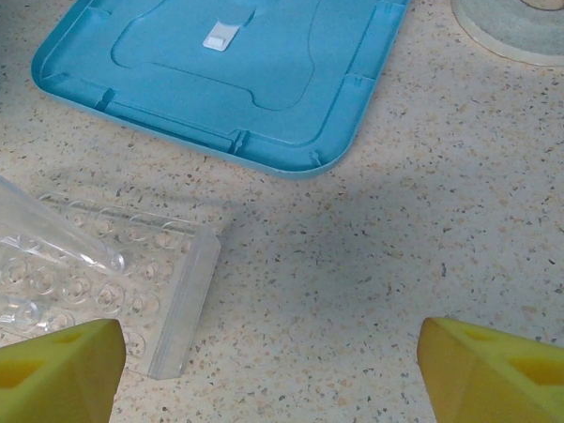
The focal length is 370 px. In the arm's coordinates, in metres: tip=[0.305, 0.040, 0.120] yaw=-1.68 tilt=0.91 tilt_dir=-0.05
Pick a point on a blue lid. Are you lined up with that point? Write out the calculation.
Blue lid: pixel (236, 58)
Spot straight below the gripper: (285, 358)
Offset right in the picture ≈ -0.030 m
Offset up in the picture ≈ 0.202 m
Picture right, in the arm's axes = (cos(yaw), sin(yaw)) = (cos(-1.68), sin(-1.68)) = (-0.109, -0.994)
Picture up, in the arm's axes = (-sin(yaw), cos(yaw)) = (0.994, -0.109)
Move = offset right * picture right + offset up * picture up = -0.030 * (-0.109, -0.994) + 0.202 * (0.994, -0.109) = (0.204, 0.008) m
Target = tip + move = (0.305, 0.040) + (0.204, 0.008) = (0.509, 0.048) m
Distance to move = sqrt(0.204^2 + 0.008^2) = 0.204 m
Lined up (within 0.02 m)? 0.204 >= 0.02, so no
